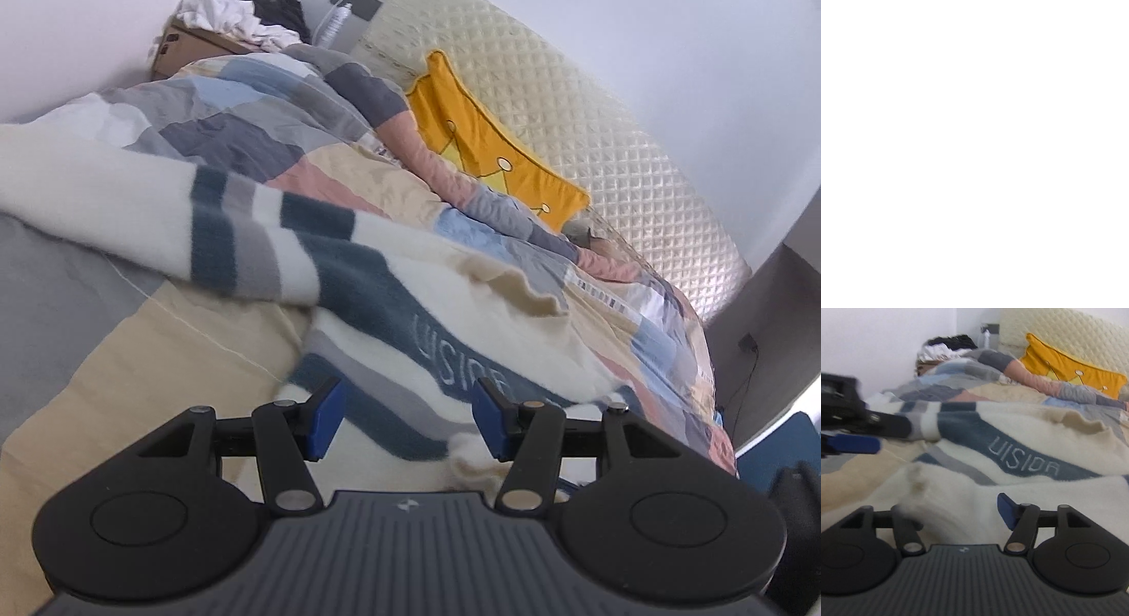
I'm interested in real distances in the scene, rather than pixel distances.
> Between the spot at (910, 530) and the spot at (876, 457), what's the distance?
Close to 274 mm.
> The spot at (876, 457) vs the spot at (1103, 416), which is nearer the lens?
The spot at (876, 457) is nearer.
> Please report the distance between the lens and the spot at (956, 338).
Estimated at 1144 mm.
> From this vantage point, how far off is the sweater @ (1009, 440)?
Approximately 326 mm.
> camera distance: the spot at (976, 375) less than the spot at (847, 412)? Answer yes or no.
No.
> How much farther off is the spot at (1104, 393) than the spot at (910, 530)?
Around 575 mm deeper.
